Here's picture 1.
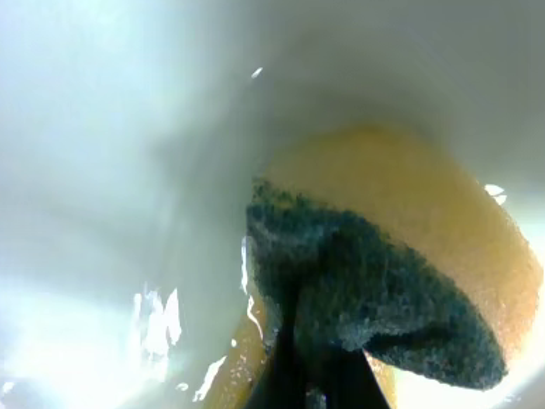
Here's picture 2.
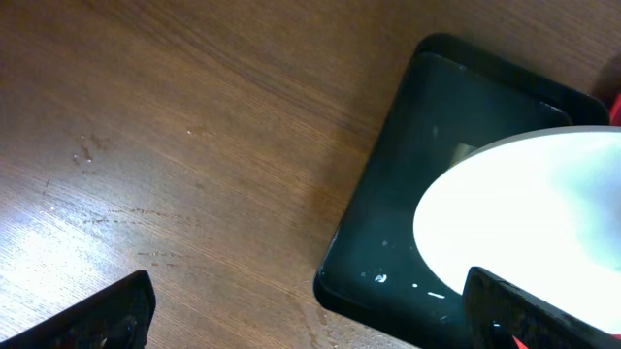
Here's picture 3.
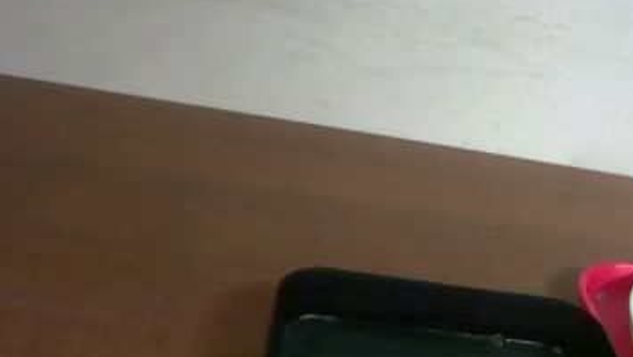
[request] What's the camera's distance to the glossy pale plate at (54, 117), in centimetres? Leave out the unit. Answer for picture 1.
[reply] 7.6
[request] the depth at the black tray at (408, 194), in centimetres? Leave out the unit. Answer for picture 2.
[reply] 31.8
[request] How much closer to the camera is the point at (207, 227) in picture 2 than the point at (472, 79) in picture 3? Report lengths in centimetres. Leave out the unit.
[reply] 26.3
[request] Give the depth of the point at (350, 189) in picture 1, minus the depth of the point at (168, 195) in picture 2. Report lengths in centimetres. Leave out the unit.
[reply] -23.2
